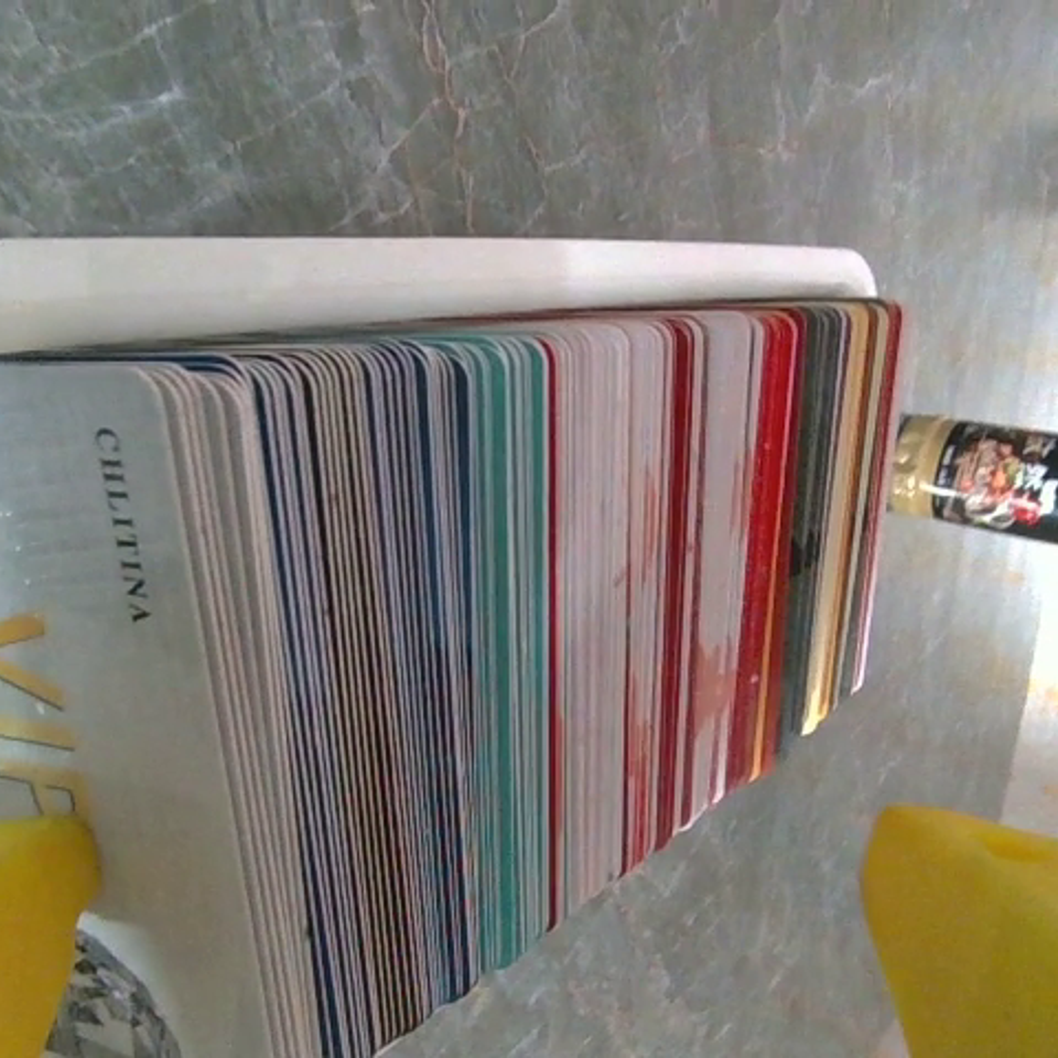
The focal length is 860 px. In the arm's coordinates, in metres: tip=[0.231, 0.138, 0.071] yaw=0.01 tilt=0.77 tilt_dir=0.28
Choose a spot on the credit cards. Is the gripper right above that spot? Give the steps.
Credit cards: pixel (486, 620)
Where the gripper would land: (421, 810)
Offset right in the image ≈ 0.011 m
Offset up in the image ≈ 0.021 m
Image right, in the arm's axes = (cos(yaw), sin(yaw)) = (cos(0.01), sin(0.01)) = (1.000, 0.010)
Image up, in the arm's axes = (-sin(yaw), cos(yaw)) = (-0.010, 1.000)
Move = offset right × image right + offset up × image up = 0.011 × (1.000, 0.010) + 0.021 × (-0.010, 1.000) = (0.011, 0.021) m
New position = tip + move = (0.231, 0.138) + (0.011, 0.021) = (0.242, 0.159) m
Length of the move = √(0.011² + 0.021²) = 0.024 m
Lined up (within 0.02 m)? 0.024 ≥ 0.02, so no
